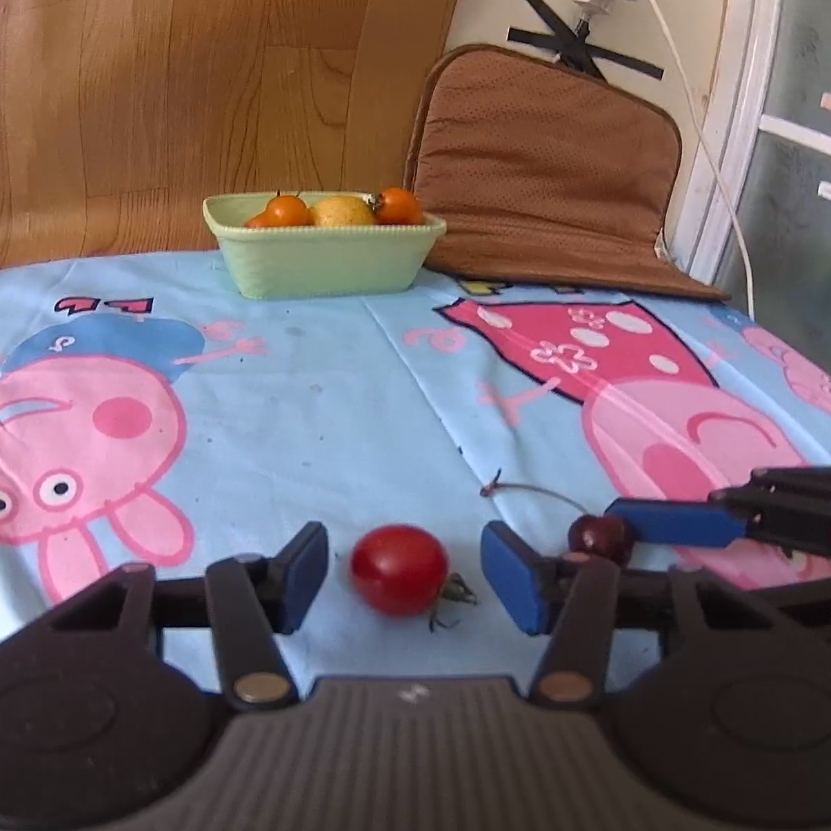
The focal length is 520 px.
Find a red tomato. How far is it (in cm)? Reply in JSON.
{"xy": [398, 568], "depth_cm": 14.5}
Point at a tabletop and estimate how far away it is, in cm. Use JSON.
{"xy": [298, 409], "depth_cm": 24.0}
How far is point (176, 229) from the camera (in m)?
0.446
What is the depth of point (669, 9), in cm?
45.6
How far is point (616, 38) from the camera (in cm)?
46.6
